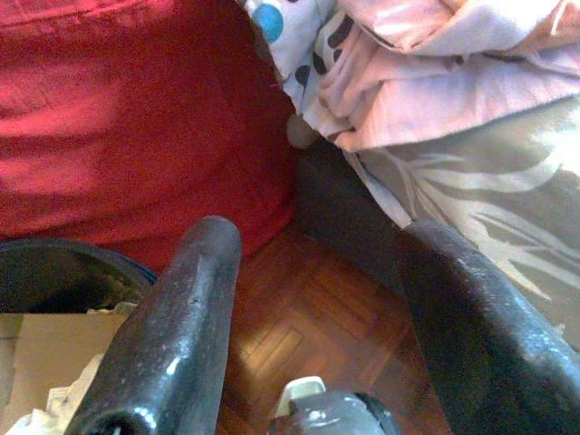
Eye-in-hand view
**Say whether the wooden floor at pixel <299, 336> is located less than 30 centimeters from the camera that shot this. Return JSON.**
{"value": false}

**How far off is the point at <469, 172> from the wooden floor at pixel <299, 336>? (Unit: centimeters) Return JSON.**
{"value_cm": 39.2}

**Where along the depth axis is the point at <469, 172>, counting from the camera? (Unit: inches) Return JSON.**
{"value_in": 11.4}

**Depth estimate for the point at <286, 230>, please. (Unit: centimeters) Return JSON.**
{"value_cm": 65.2}

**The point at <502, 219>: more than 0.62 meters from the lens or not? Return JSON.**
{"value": false}

